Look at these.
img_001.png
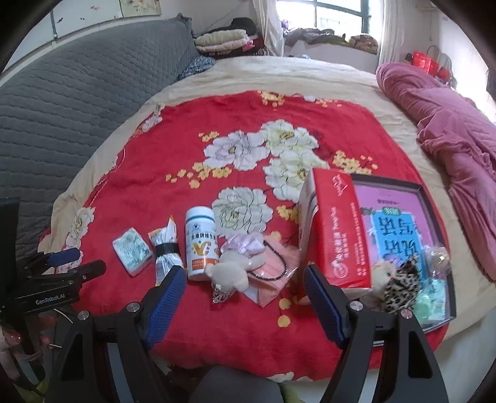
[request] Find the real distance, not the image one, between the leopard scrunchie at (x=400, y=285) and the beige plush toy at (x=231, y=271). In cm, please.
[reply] Roughly 21.1 centimetres.
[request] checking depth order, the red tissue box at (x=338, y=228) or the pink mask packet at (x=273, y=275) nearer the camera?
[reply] The red tissue box.
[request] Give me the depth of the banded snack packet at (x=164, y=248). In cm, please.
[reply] Roughly 27.5 centimetres.
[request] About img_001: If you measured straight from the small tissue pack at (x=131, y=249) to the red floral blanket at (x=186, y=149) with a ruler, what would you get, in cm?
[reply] Roughly 29.9 centimetres.
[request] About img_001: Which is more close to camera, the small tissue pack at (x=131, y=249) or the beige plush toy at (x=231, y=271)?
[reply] The beige plush toy.
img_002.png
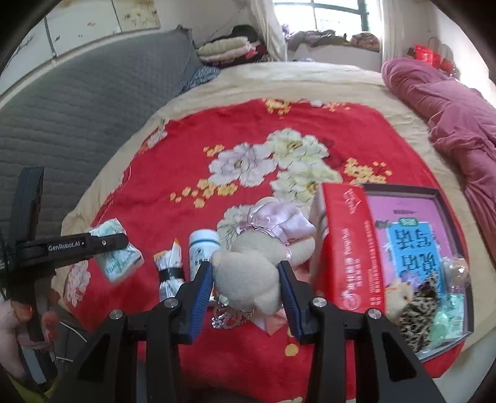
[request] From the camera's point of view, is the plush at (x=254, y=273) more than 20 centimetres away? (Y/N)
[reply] N.
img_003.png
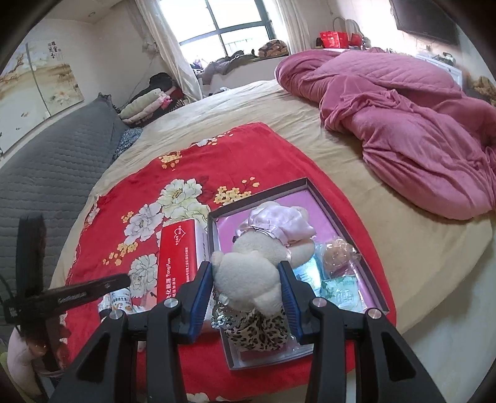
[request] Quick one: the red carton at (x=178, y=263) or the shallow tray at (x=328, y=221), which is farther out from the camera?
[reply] The shallow tray.
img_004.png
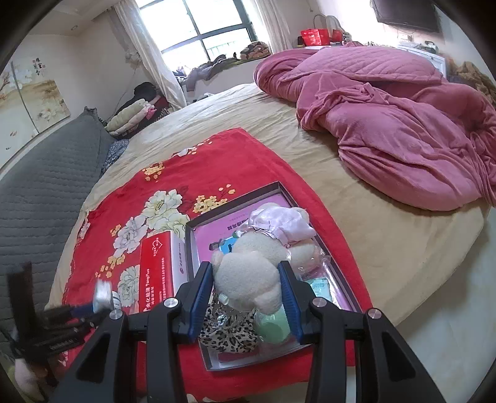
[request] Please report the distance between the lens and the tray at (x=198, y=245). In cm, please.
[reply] Roughly 38.8 centimetres.
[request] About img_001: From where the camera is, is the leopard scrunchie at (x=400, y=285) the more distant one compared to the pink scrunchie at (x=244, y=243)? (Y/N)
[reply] N.
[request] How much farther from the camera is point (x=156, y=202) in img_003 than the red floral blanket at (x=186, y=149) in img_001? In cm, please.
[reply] 8.0 centimetres.
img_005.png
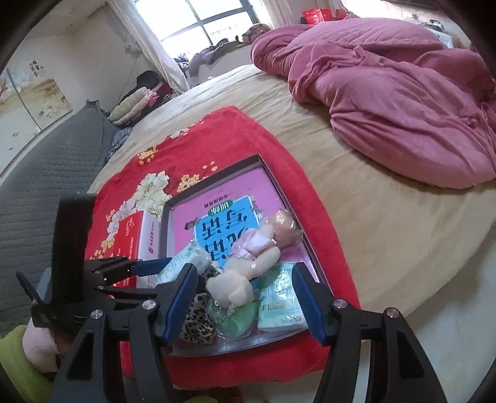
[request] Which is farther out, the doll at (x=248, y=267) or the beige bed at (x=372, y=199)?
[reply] The beige bed.
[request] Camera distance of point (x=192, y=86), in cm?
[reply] Roughly 219.4 centimetres.
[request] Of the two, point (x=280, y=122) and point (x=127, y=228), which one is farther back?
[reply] Point (x=280, y=122).
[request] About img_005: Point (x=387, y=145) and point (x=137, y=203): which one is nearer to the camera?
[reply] Point (x=387, y=145).
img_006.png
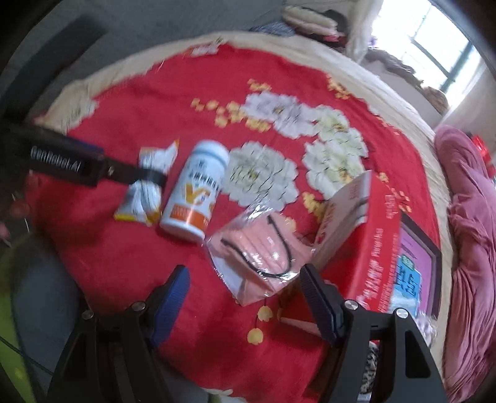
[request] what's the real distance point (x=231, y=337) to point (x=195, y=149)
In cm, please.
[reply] Roughly 20.4 centimetres.
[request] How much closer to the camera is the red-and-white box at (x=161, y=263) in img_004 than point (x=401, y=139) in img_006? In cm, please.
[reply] 14.7 centimetres.
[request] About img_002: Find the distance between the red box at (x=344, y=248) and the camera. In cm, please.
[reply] Roughly 18.0 centimetres.
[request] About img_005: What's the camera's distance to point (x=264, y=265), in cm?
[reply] Roughly 19.2 centimetres.
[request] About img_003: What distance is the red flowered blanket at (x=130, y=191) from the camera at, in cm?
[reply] Roughly 64.5 centimetres.
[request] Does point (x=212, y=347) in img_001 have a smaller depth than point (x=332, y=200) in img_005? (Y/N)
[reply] Y.
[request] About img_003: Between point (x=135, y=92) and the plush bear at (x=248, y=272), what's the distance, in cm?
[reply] Roughly 287.1 centimetres.
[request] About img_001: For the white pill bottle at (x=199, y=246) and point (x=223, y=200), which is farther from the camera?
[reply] Point (x=223, y=200).
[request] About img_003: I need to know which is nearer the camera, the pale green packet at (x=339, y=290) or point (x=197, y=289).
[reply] Point (x=197, y=289).
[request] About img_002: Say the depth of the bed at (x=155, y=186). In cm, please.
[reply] Roughly 43.5 centimetres.
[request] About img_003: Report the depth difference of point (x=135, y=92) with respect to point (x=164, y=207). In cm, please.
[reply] Roughly 132.1 centimetres.
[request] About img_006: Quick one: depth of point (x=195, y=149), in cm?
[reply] Roughly 20.7 centimetres.
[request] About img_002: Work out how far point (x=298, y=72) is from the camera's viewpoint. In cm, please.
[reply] Roughly 95.4 centimetres.
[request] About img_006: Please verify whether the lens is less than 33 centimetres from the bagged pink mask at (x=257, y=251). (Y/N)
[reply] Y.
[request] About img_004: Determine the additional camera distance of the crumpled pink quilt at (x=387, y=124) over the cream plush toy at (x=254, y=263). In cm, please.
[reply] Roughly 16.8 centimetres.
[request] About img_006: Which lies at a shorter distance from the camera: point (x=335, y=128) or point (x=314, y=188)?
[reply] Point (x=314, y=188).
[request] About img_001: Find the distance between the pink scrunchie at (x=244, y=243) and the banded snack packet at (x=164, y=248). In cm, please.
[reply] Roughly 12.9 centimetres.
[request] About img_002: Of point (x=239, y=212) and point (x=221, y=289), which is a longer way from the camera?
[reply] Point (x=239, y=212).
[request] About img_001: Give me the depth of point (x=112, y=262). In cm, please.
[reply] Roughly 28.5 centimetres.
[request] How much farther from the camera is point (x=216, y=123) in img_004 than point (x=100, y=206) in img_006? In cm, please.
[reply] 70.0 centimetres.
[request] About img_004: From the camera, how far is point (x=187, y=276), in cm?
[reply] Roughly 31.1 centimetres.
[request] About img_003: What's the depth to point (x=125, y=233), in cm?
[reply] Roughly 49.6 centimetres.
